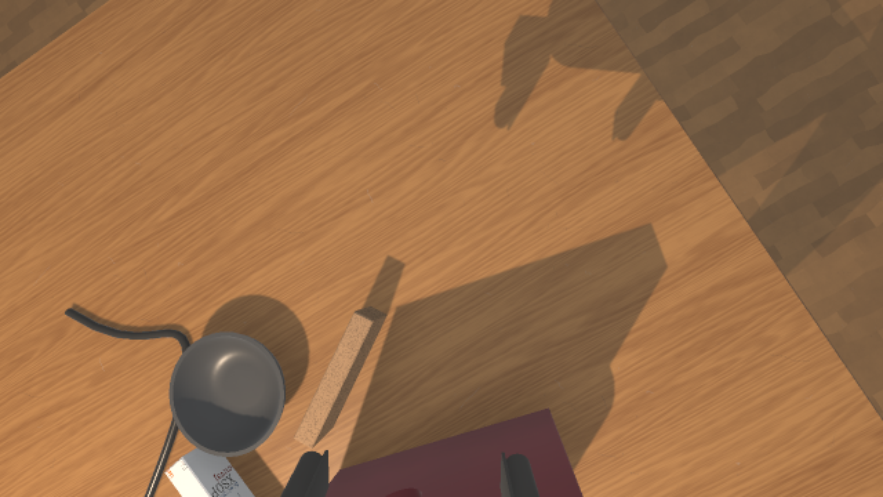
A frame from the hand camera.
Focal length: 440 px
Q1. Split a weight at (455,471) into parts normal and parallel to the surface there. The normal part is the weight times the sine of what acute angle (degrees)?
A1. 0

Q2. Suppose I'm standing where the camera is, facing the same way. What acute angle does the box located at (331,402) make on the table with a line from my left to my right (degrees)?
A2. 64

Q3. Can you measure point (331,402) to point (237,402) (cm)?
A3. 9.4

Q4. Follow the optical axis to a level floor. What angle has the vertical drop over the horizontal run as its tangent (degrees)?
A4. 83

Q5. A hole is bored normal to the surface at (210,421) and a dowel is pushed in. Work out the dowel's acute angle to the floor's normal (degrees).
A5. 49

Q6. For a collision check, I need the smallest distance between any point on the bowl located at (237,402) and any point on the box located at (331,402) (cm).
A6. 1.8

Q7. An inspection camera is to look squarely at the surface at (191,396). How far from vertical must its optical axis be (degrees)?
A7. 56

